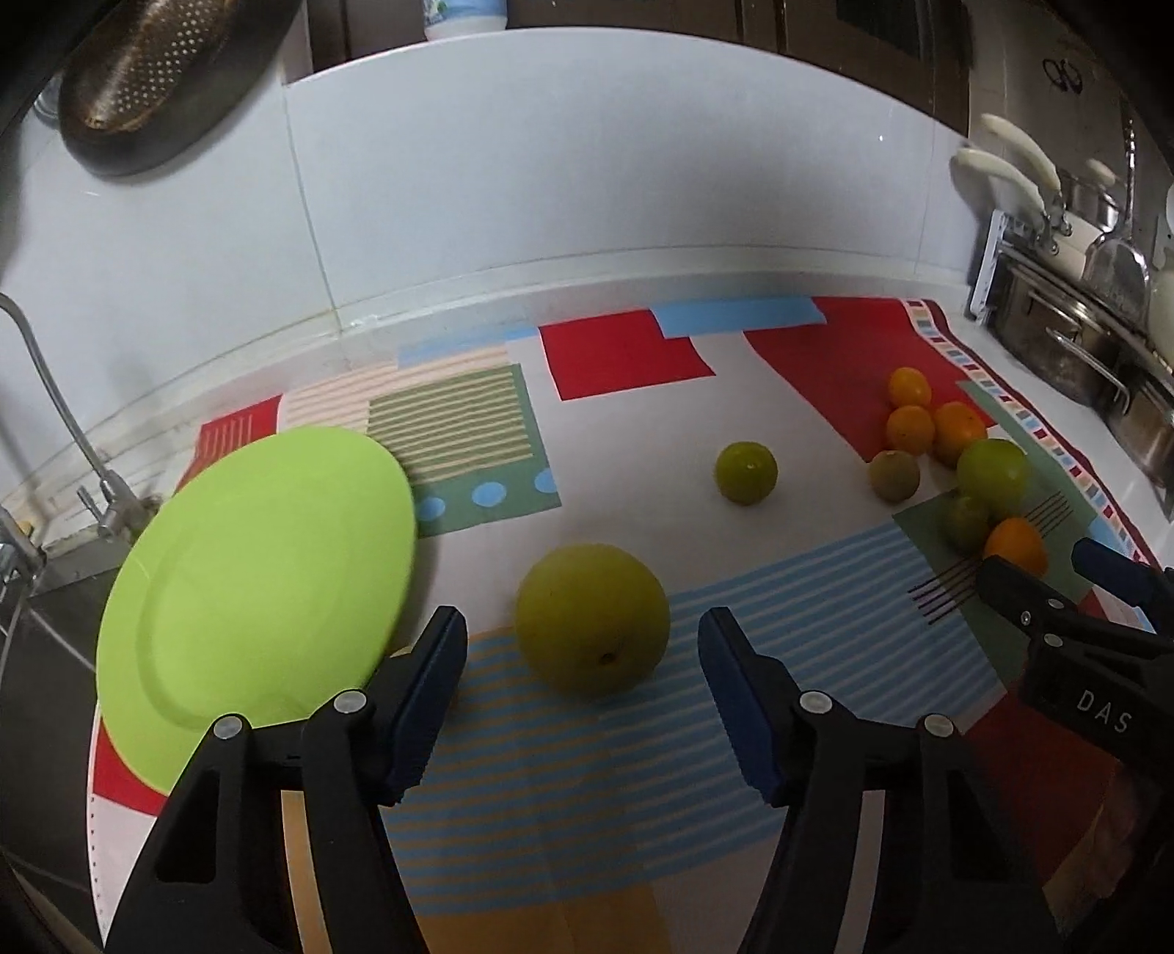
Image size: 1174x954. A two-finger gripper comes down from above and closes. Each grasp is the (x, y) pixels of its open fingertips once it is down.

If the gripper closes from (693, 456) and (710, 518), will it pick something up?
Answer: No

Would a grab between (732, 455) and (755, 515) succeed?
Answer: Yes

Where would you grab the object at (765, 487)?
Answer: [[712, 447], [779, 524]]

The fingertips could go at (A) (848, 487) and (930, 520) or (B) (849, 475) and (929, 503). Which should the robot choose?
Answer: B

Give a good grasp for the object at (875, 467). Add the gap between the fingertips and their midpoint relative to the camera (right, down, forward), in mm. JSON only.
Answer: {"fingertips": [[845, 467], [930, 495]], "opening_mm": 56, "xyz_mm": [165, -10, 201]}

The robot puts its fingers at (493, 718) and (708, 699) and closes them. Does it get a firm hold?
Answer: No

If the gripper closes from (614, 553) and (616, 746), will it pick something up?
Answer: Yes

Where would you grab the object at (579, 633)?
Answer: [[496, 646], [696, 631]]

